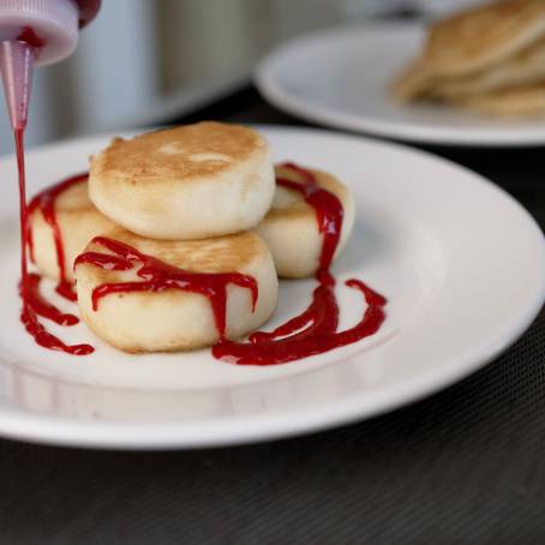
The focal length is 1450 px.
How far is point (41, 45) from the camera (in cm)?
50.1
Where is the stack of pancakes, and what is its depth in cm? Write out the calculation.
Location: (186, 232)
Endpoints: (37, 263), (349, 196)
Span in the image = √((349 - 37)² + (263 - 196)²) = 319 px
Real span ≈ 11.0 cm
Distance = focal length · real span / span in the image = 1450 · 11.0 / 319 = 50.0 cm
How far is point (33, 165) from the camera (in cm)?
62.1
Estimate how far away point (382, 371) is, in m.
0.44
